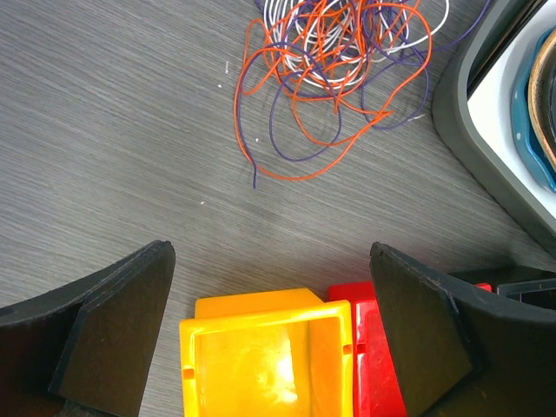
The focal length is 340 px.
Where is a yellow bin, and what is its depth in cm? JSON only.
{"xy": [265, 354], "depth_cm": 30.7}
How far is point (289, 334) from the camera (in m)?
0.311
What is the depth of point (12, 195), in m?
0.263
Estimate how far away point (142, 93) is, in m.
0.280
